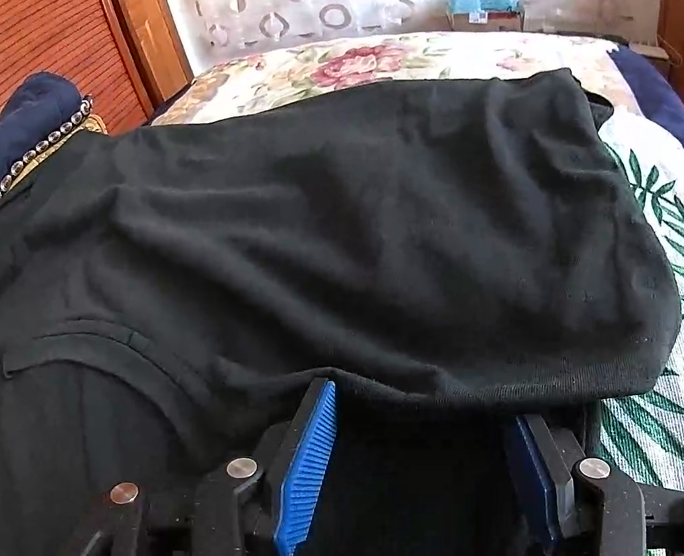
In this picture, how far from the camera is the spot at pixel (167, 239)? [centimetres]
About 21.4 cm.
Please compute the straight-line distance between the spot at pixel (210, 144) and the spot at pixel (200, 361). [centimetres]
~17.4 cm
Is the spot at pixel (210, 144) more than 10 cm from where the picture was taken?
Yes.
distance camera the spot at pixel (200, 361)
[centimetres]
That's 16.5 cm.
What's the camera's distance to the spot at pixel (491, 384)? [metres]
I'd say 0.111 m.
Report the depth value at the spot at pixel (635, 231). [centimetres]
It's about 11.9 cm away.
